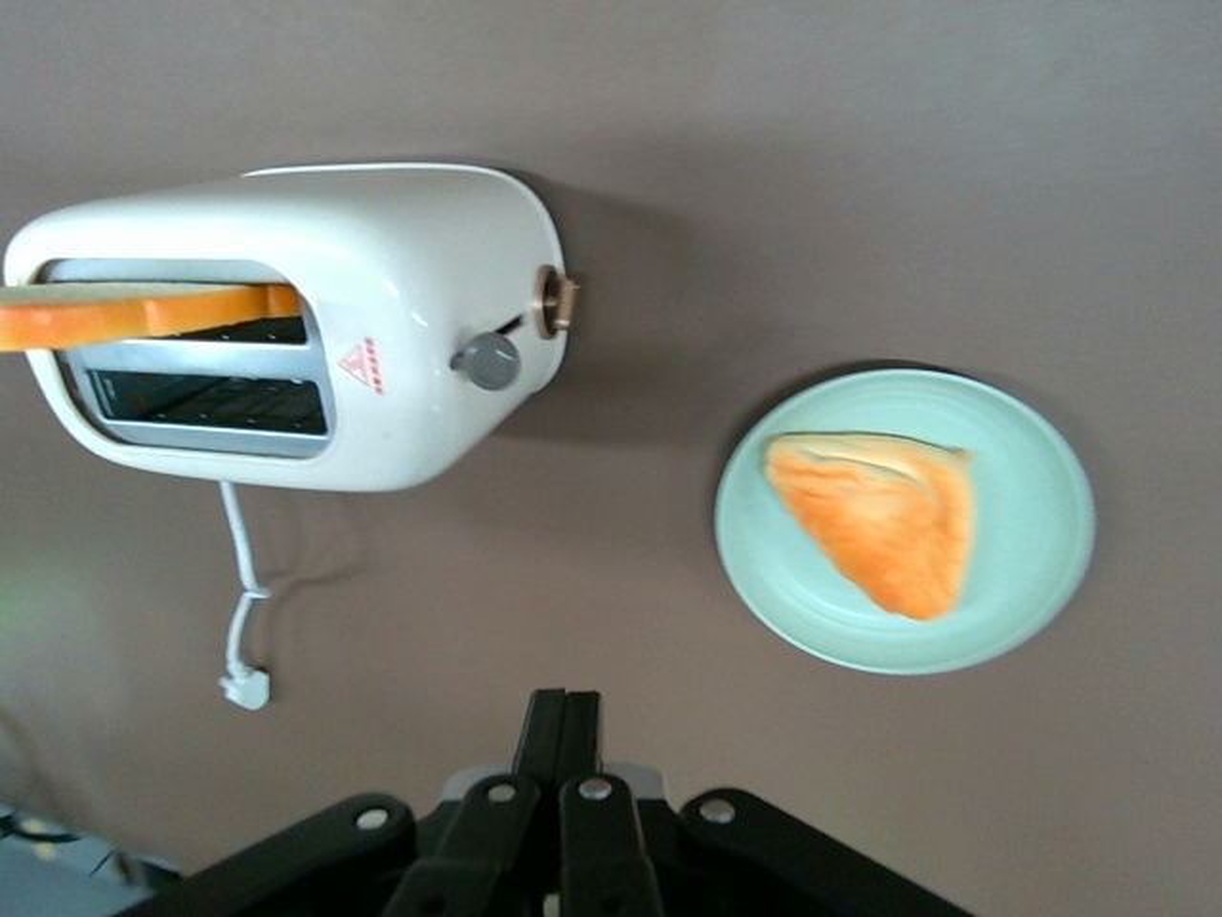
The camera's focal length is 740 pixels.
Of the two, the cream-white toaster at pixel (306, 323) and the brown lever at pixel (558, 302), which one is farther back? the brown lever
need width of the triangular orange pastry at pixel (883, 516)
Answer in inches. 4.1 in
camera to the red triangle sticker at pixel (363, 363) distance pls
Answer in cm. 29.6 cm
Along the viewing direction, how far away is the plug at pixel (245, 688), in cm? 64.3 cm
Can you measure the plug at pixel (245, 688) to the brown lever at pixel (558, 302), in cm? 48.1 cm
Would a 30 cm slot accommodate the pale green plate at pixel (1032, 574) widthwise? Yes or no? yes
